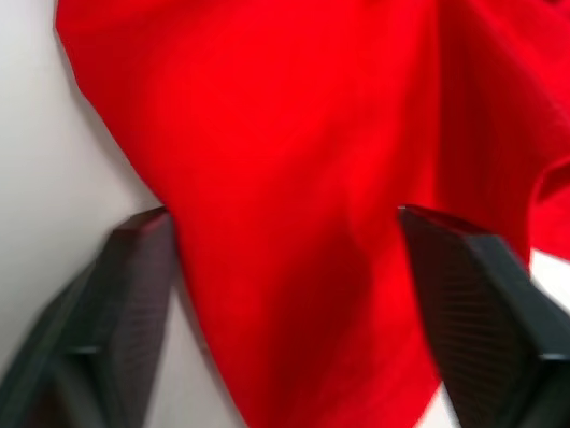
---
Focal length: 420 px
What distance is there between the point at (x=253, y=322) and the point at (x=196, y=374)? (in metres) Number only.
0.016
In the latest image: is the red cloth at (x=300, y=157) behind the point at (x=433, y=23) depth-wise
no
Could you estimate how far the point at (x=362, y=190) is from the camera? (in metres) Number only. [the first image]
0.115
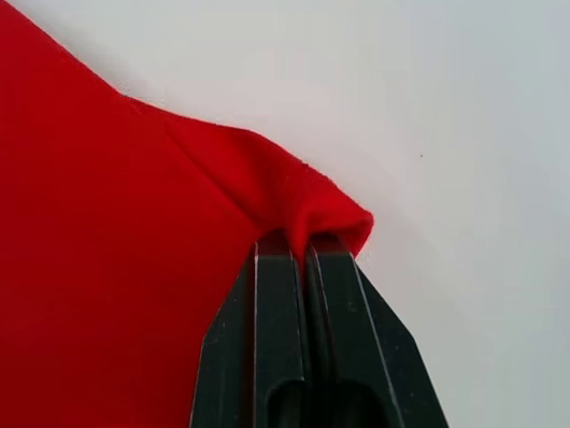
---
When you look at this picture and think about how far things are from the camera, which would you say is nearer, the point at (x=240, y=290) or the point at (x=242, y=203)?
point at (x=240, y=290)
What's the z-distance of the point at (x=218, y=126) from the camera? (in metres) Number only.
0.114
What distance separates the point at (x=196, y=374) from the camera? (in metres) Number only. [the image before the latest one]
0.086
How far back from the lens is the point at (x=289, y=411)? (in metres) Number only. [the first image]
0.093
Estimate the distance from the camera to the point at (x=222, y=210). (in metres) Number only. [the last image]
0.104
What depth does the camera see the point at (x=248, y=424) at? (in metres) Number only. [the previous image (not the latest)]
0.093
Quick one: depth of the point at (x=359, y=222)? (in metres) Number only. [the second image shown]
0.102
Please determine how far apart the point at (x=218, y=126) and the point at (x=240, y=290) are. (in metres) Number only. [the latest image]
0.059
